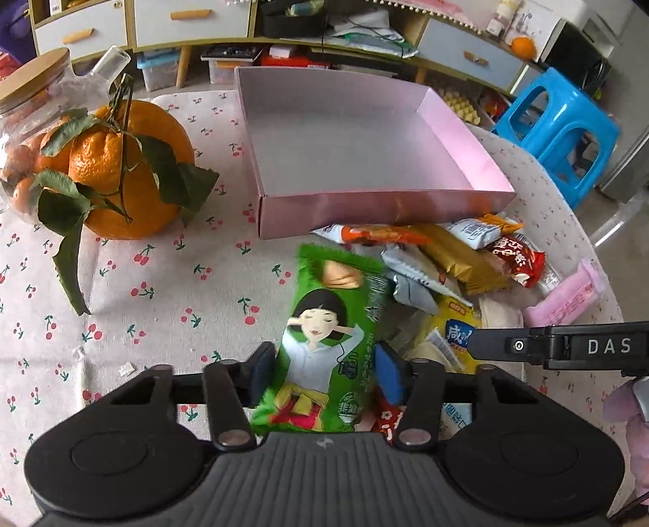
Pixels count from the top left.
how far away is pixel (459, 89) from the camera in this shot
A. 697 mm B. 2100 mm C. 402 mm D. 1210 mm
D
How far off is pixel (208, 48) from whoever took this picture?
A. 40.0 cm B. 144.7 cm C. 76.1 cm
C
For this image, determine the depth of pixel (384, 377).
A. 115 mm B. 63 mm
A
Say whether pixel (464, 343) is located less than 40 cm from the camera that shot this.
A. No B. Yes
B
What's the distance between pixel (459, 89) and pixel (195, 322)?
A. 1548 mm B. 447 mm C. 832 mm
A
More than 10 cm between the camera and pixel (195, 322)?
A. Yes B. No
A
